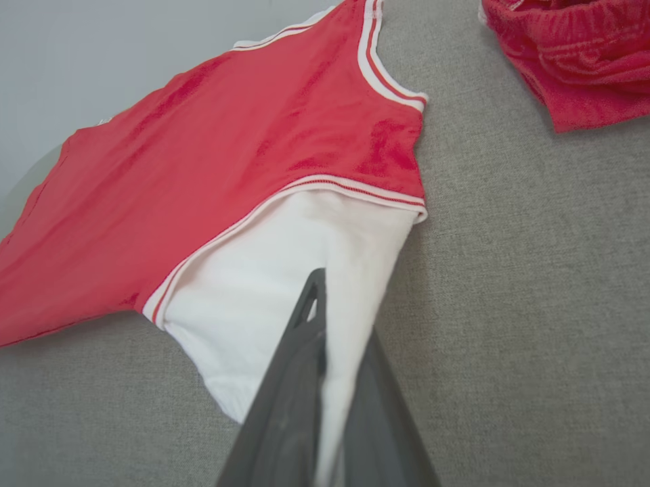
Tell me how far into the scene point (141, 189) sits, measured from the camera. (in centimetres)

It's about 26.5 cm away.

how far the garment near (259, 285) from point (24, 16)
(in centimetres)

About 74.1 cm, straight-line.

depth check: point (66, 467) beyond the garment near (259, 285)? Reply YES or NO.

YES

How far apart are point (463, 259) and point (141, 189) in real space, point to point? (in centimetres)

That's roughly 24.3 cm.

